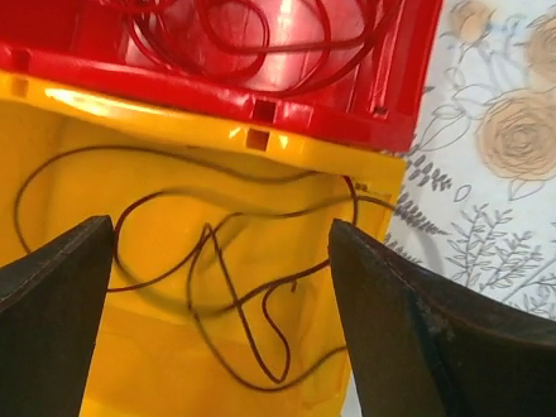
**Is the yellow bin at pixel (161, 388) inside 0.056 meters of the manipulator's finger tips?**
Nope.

